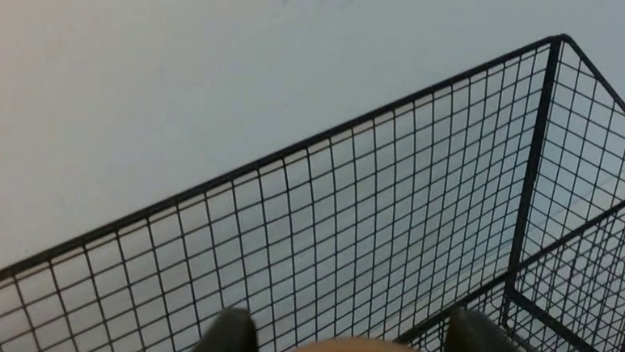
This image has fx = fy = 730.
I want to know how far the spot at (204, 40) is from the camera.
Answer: 36.2 centimeters
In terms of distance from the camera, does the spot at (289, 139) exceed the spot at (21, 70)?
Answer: Yep
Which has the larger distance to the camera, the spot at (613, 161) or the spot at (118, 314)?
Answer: The spot at (613, 161)
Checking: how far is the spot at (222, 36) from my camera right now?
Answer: 36.7 centimeters
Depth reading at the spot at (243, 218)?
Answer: 41.8 centimeters
